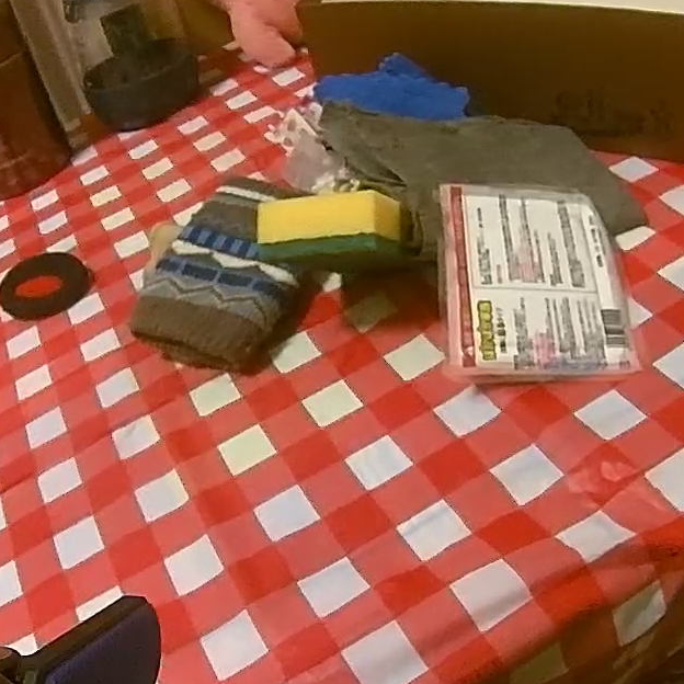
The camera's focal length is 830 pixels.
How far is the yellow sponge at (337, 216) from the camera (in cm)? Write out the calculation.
Actual span ≈ 8.1 cm
Endpoints: (257, 219), (404, 215)
Span in the image = √((404 − 257)² + (219 − 215)²) = 147 px
Distance = focal length × actual span ÷ span in the image = 830 × 8.1 ÷ 147 = 45.7 cm
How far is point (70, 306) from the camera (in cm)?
57.7
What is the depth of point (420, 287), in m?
0.511
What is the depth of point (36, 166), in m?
0.726
